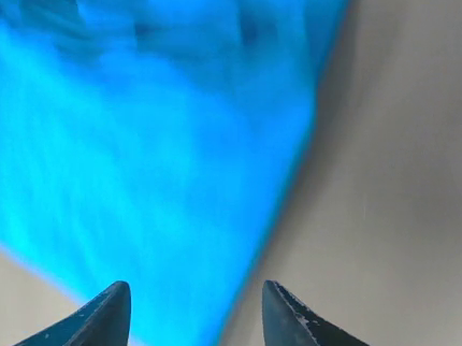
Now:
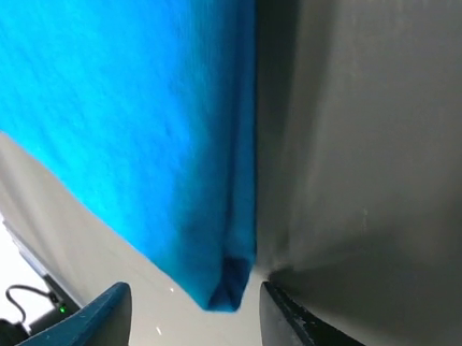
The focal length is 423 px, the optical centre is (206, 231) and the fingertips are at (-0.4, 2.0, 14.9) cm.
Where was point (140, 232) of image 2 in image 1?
[149, 325]
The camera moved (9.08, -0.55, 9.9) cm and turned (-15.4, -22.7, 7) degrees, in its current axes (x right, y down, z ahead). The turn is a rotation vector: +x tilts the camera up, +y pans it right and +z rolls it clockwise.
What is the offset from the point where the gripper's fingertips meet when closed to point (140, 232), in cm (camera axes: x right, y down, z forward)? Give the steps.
In image 1: (149, 325)
Lens distortion: small
With the camera's turn undone = (149, 325) rotated by (15.4, 22.7, -7) degrees = (325, 205)
Parallax in x = 325 - 140 = 185 px
Pixels from centre = 325 - 206 = 119 px
Depth = (focal length × move right - pixels from centre × move ahead) / parallax = (423 × 9.08 - 119 × 9.9) / 185 = (3840.84 - 1178.1) / 185 = 2662.74 / 185 = 14.4 cm
Right of the camera = (x - centre x) × depth / focal length = (140 - 206) × 14.4 / 423 = -2.2 cm
Down from the camera = (y - centre y) × depth / focal length = (232 - 231) × 14.4 / 423 = 0.0 cm
Offset = (right, down, depth) - fingertips = (-2.2, 0.0, 14.4) - (-0.4, 2.0, 14.9) = (-1.8, -2.0, -0.5) cm
Between the fingers? maybe
